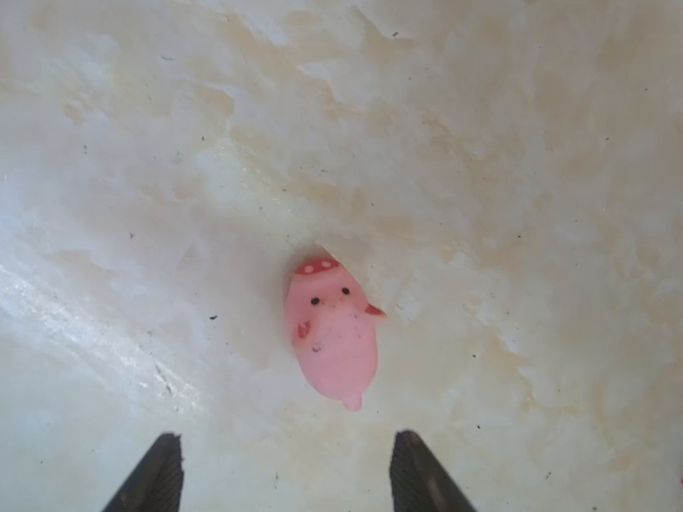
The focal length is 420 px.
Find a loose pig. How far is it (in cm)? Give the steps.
Position in the image: (332, 337)
Edge pixels: (289, 281), (373, 379)
Size in pixels = √((373 - 289)² + (379 - 281)²) = 129 px
Actual size ≈ 4.5 cm
Depth = focal length × actual size / size in pixels = 420 × 4.5 / 129 = 14.7 cm
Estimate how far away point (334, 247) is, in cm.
16.7
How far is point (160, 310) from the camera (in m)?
0.155
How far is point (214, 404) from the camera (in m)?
0.167
